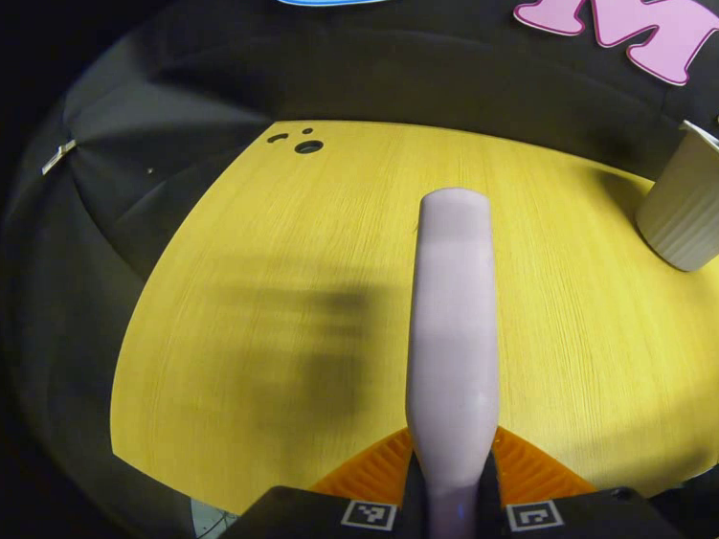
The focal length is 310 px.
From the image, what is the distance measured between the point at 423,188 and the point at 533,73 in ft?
1.060

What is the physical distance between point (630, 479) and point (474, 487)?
0.912ft

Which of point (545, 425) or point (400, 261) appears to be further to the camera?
point (400, 261)

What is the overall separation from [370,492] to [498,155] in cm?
59.4

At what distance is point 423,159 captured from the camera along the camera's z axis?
1.604 ft

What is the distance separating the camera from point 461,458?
86mm

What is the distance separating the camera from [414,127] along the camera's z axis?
0.569m

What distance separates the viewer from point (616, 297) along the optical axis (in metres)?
0.290

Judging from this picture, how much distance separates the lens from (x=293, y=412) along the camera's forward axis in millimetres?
251

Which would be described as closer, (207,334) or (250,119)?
(207,334)

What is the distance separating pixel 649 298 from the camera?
282 millimetres

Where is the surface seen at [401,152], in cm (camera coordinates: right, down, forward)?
(6.2, -23.5, 50.6)

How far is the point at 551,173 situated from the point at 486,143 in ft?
0.491

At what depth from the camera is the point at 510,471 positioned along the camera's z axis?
0.265ft

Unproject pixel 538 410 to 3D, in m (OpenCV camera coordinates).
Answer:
(0.160, 0.153, 0.223)

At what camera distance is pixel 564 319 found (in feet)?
0.927

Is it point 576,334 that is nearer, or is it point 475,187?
point 576,334
